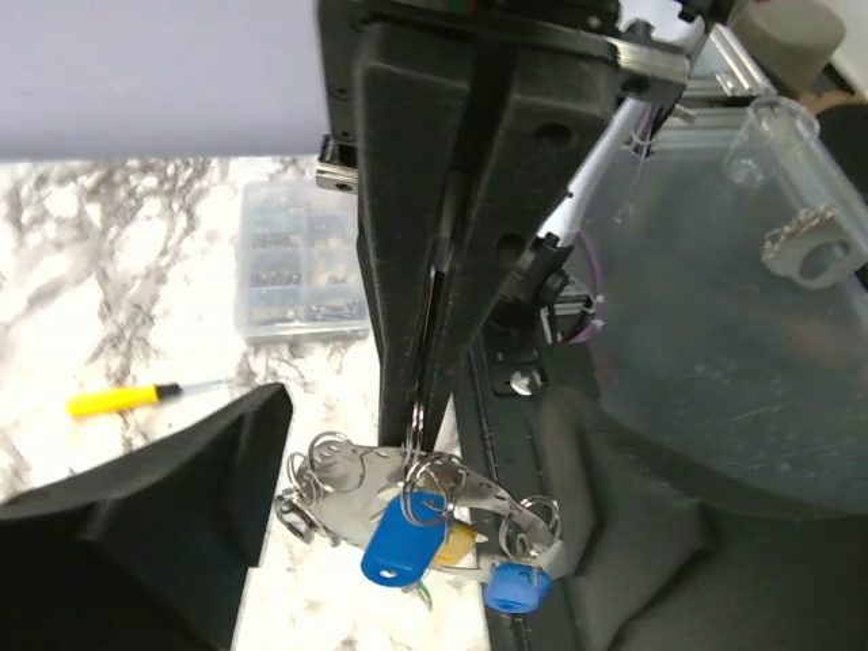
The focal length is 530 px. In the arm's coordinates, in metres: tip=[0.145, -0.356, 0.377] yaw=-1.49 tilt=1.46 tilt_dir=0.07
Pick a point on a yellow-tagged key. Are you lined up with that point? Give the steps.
Yellow-tagged key: pixel (459, 543)
Spot straight below the gripper: (413, 417)
Gap right in the image: about 0.017 m
Gap up in the image: about -0.027 m
Image right, in the arm's axes = (cos(yaw), sin(yaw)) = (cos(-1.49), sin(-1.49)) = (0.081, -0.997)
Image up, in the arm's axes = (-sin(yaw), cos(yaw)) = (0.997, 0.081)
Move = gap right * image right + gap up * image up = 0.017 * (0.081, -0.997) + (-0.027) * (0.997, 0.081) = (-0.026, -0.019) m
Goal = tip + move = (0.145, -0.356) + (-0.026, -0.019) = (0.119, -0.375) m
Length of the move = sqrt((-0.026)^2 + (-0.019)^2) = 0.032 m
Lined up (within 0.02 m)? 0.032 >= 0.02, so no
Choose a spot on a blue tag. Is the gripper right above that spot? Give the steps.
Blue tag: pixel (402, 548)
Spot straight below the gripper: (413, 417)
Gap right in the image: about -0.003 m
Gap up in the image: about -0.031 m
Image right, in the arm's axes = (cos(yaw), sin(yaw)) = (cos(-1.49), sin(-1.49)) = (0.081, -0.997)
Image up, in the arm's axes = (-sin(yaw), cos(yaw)) = (0.997, 0.081)
Move = gap right * image right + gap up * image up = -0.003 * (0.081, -0.997) + (-0.031) * (0.997, 0.081) = (-0.031, 0.000) m
Goal = tip + move = (0.145, -0.356) + (-0.031, 0.000) = (0.114, -0.356) m
Length of the move = sqrt((-0.031)^2 + 0.000^2) = 0.031 m
Lined up (within 0.02 m)? 0.031 >= 0.02, so no
